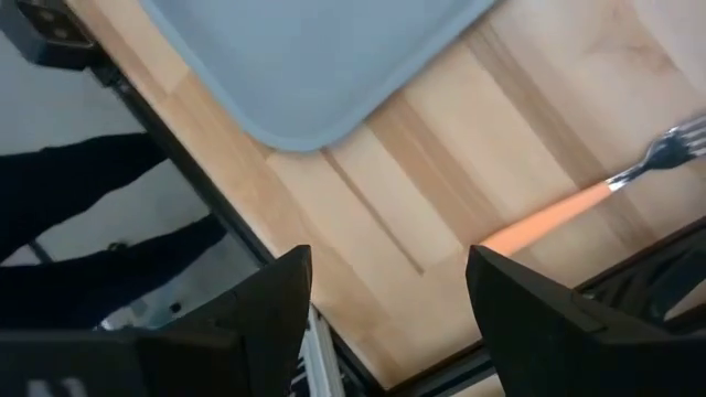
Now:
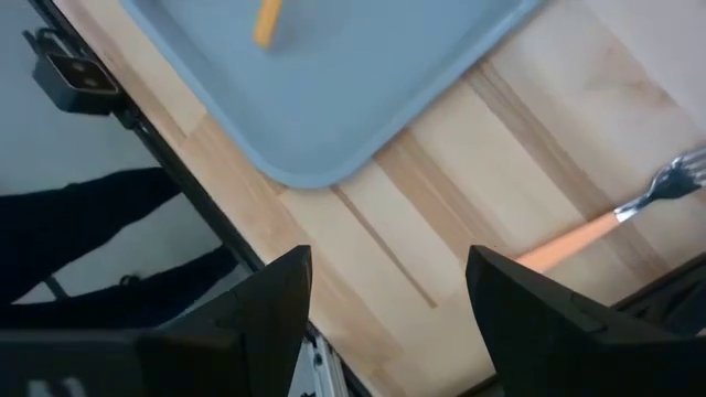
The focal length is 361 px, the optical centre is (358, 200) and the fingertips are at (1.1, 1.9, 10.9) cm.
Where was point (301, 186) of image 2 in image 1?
[289, 149]
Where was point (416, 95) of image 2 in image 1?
[410, 55]
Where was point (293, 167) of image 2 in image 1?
[281, 129]
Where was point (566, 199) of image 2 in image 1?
[559, 167]
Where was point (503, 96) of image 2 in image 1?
[501, 59]
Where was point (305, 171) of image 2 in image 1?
[292, 134]
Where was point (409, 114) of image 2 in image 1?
[403, 77]
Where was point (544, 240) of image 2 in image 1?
[537, 207]
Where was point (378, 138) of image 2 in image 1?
[370, 100]
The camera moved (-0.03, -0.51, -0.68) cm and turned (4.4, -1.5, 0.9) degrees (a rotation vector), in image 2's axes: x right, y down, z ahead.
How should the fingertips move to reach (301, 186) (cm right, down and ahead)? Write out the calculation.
Same point in image 1: (289, 149)
Lens distortion: small
Without the rotation = (289, 149) rotated by (-4.4, 1.5, -0.9) degrees = (299, 178)
Disparity in y = 178 − 186 = -8 px, too small to triangulate
Depth ≈ 28.9 cm
Right of the camera = (x − centre x) × depth ÷ focal length = (301 − 358) × 28.9 ÷ 361 = -4.6 cm
Down from the camera = (y − centre y) × depth ÷ focal length = (186 − 200) × 28.9 ÷ 361 = -1.1 cm
From the fingertips = (right, down, depth) − fingertips = (-4.6, -1.1, 28.9) − (1.1, 1.9, 10.9) = (-5.7, -3.0, 18.0) cm
Between the fingers? no
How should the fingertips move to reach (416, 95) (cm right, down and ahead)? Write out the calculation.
Same point in image 1: (410, 55)
Lens distortion: small
Without the rotation = (410, 55) rotated by (-4.4, 1.5, -0.9) degrees = (416, 85)
Disparity in y = 85 − 95 = -10 px
Pixels from centre = 85 − 200 = -115 px
Depth = (focal length × move down − pixels from centre × move ahead) ÷ disparity = (361 × (-0.51) − (-115) × (-0.68)) ÷ (-10) = (-184.11 − 78.2) ÷ (-10) = -262.31 ÷ (-10) = 26.2 cm
Right of the camera = (x − centre x) × depth ÷ focal length = (416 − 358) × 26.2 ÷ 361 = 4.2 cm
Down from the camera = (y − centre y) × depth ÷ focal length = (95 − 200) × 26.2 ÷ 361 = -7.6 cm
From the fingertips = (right, down, depth) − fingertips = (4.2, -7.6, 26.2) − (1.1, 1.9, 10.9) = (3.1, -9.5, 15.3) cm
Between the fingers? no
